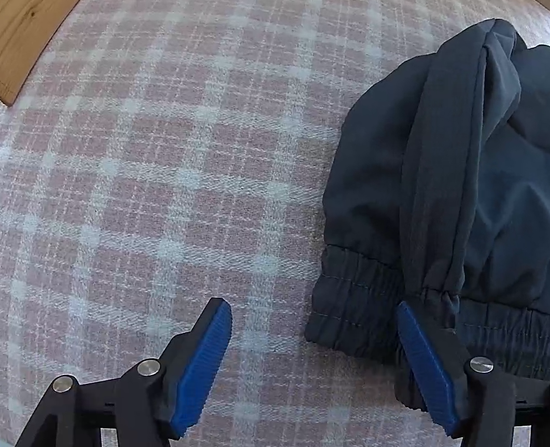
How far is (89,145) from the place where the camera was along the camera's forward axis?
0.501 feet

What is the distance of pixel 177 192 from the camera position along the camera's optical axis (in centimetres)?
15.2

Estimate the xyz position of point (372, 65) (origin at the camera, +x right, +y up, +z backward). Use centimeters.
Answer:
(5.9, 10.0, -17.7)

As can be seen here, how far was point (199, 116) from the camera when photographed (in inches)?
6.34

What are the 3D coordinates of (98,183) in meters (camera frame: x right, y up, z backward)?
(-0.094, 0.020, -0.150)

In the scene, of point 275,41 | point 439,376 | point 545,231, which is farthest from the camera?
point 275,41

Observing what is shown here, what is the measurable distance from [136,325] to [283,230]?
0.280ft

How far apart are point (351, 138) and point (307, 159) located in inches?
0.99

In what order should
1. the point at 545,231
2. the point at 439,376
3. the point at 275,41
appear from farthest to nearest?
the point at 275,41 > the point at 545,231 > the point at 439,376

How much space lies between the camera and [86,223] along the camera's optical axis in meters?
0.145

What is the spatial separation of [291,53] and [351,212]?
107 mm

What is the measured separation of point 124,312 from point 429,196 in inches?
5.76

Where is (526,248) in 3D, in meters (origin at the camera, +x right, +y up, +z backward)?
(0.130, -0.014, -0.128)

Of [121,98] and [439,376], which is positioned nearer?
[439,376]

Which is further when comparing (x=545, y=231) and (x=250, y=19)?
(x=250, y=19)

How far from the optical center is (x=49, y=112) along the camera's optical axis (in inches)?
6.06

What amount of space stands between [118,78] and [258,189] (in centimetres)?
11.2

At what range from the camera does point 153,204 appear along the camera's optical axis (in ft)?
0.492

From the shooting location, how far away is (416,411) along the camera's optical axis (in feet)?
0.452

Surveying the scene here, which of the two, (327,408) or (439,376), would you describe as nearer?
(439,376)

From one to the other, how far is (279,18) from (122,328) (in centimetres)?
20.4

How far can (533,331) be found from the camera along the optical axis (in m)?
0.128

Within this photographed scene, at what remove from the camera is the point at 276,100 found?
167mm
